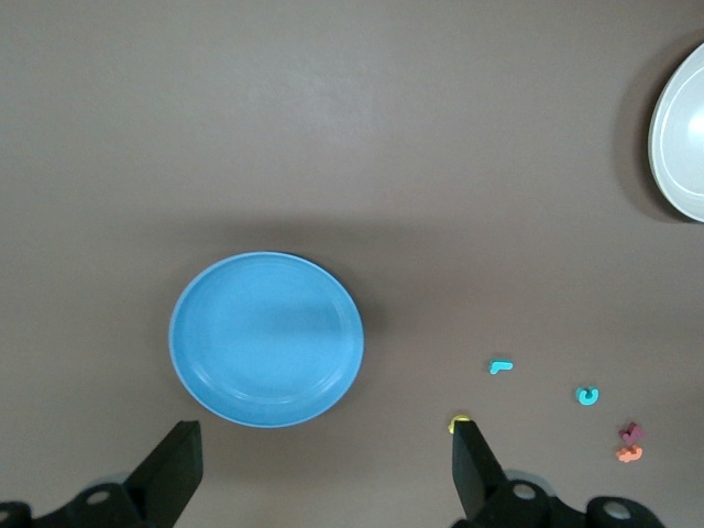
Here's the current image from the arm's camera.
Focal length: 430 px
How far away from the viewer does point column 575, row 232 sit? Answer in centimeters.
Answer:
Roughly 46.4 cm.
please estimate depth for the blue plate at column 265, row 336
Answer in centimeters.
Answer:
Roughly 46.1 cm.
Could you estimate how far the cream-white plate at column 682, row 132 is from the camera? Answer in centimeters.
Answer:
Roughly 43.6 cm.
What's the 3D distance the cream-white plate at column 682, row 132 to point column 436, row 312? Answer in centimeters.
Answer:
Roughly 31.5 cm.
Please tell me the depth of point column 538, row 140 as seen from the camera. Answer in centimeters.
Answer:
Roughly 43.4 cm.
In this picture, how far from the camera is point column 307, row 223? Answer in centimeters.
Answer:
Roughly 43.7 cm.
